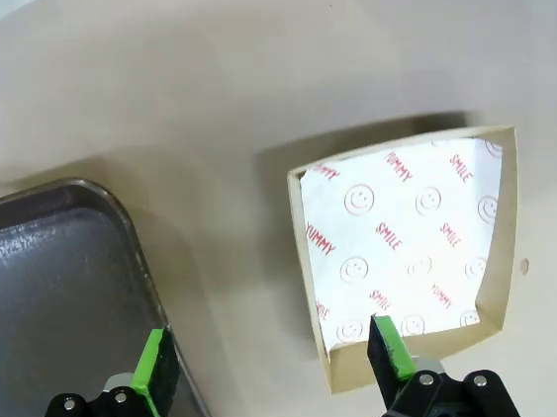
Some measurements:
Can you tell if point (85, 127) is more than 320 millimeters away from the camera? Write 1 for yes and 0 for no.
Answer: 0
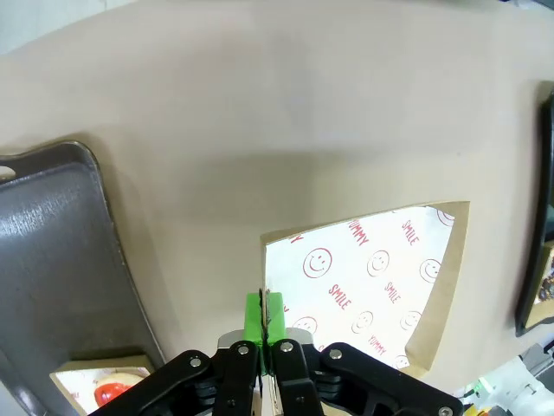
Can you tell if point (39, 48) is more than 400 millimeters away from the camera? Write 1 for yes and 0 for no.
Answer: 0
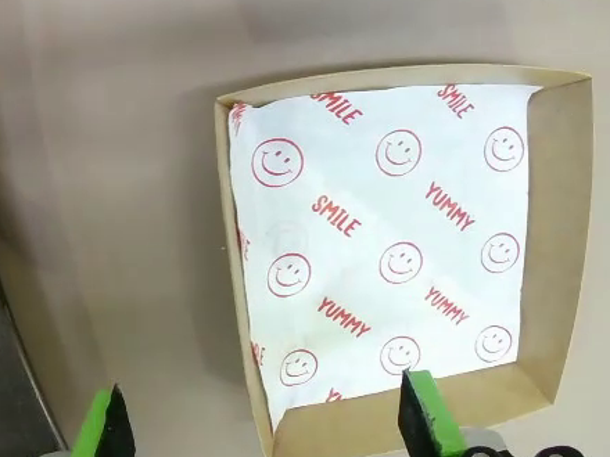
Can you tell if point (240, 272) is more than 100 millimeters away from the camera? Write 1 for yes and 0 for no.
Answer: 1
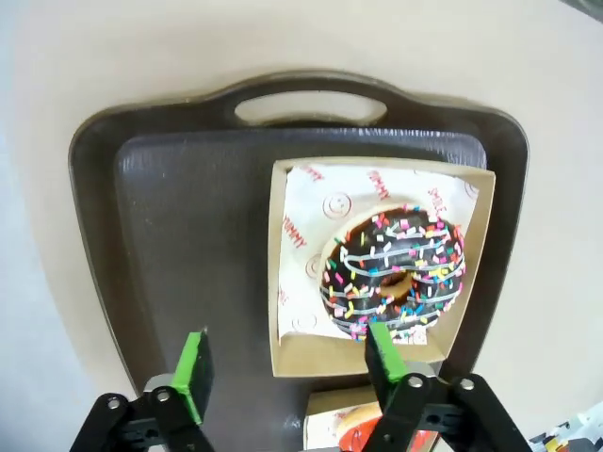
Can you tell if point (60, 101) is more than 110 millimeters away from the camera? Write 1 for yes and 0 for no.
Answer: 1
